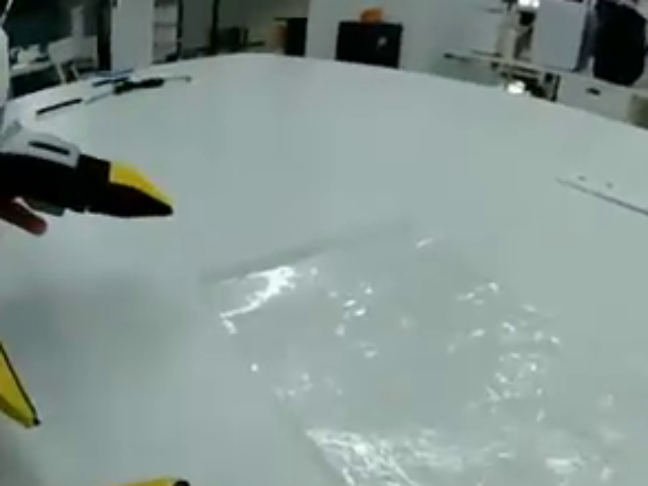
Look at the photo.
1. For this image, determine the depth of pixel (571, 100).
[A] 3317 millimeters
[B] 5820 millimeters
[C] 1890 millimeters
C
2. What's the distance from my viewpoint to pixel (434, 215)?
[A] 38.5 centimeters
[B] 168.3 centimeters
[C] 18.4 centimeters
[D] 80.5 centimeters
A
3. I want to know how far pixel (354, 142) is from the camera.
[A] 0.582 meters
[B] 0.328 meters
A
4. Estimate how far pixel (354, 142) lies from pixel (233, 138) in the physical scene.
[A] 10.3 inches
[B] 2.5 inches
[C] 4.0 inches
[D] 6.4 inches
D
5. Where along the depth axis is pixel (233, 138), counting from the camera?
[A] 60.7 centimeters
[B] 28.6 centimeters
A
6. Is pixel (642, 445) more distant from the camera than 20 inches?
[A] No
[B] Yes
A
